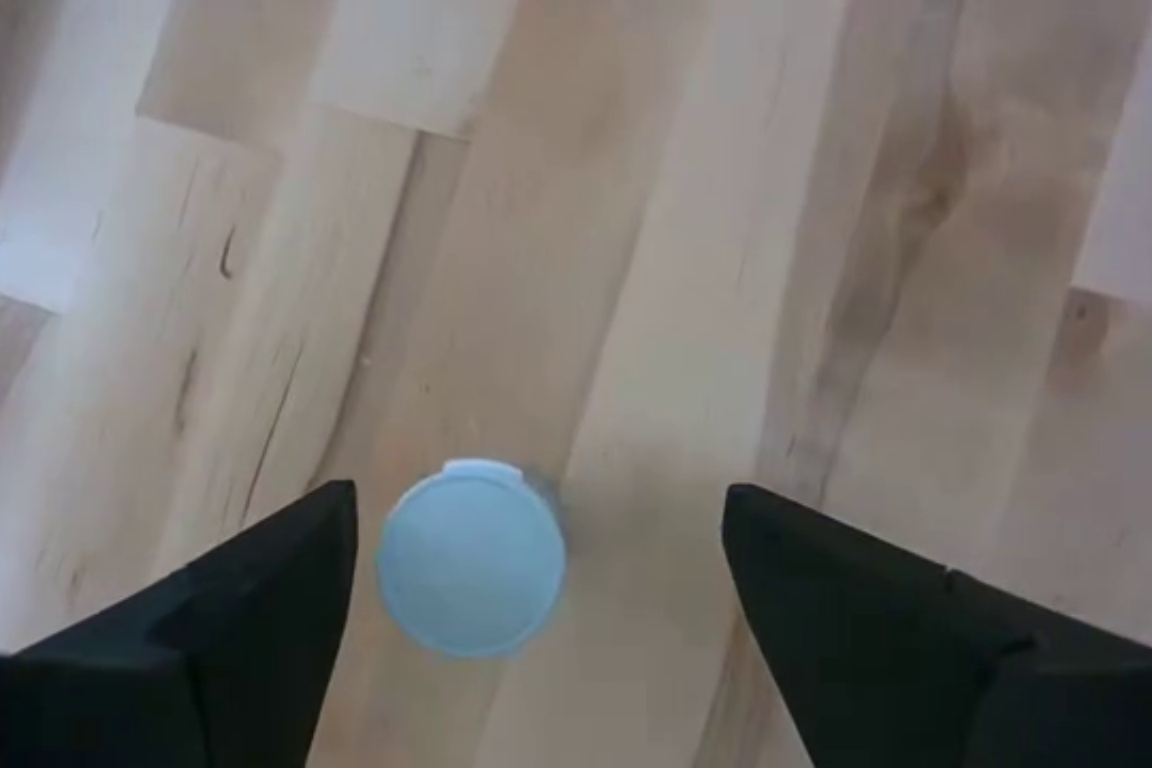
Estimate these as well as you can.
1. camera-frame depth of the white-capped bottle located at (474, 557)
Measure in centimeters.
It's roughly 9 centimeters from the lens.
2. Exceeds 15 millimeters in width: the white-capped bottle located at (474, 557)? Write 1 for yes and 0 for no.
1
